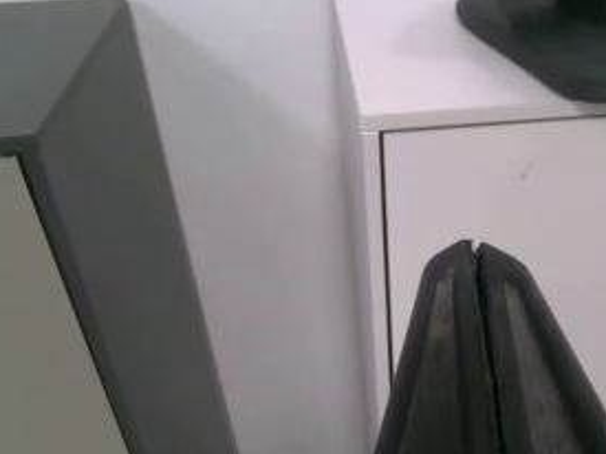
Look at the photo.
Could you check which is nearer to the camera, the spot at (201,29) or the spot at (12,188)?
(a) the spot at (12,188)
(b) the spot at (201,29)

(a) the spot at (12,188)

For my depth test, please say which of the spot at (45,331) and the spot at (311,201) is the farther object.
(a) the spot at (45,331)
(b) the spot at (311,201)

(b) the spot at (311,201)

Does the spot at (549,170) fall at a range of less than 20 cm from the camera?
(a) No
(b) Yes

(a) No

